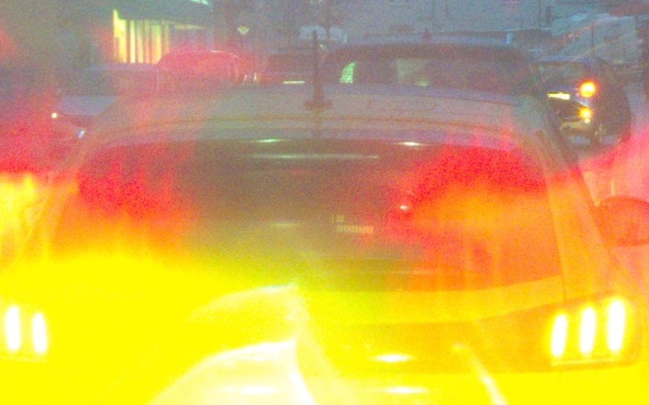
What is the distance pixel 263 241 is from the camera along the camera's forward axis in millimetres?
5703

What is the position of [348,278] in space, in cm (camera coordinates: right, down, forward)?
(5, 16, 546)

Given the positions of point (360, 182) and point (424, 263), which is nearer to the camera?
point (424, 263)

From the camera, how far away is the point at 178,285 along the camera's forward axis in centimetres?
548

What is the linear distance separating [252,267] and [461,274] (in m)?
0.44

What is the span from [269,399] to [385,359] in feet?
0.81

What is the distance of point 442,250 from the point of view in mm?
5366

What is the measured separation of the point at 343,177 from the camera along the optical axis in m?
5.78

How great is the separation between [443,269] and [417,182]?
366mm

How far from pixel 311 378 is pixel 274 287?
24 centimetres

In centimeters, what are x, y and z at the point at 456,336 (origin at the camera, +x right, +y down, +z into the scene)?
(27, 27, 537)

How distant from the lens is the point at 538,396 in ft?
17.7

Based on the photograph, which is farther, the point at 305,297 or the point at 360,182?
the point at 360,182

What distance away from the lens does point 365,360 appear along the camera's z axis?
17.7 feet

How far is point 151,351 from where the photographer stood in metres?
5.39

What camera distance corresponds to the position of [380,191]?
227 inches

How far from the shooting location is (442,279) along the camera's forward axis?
17.7 ft

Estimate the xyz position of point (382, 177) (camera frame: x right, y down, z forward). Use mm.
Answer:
(129, -55, 5786)

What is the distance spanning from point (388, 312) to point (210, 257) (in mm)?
390

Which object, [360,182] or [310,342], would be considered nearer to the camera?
[310,342]

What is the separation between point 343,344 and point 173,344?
0.35 m
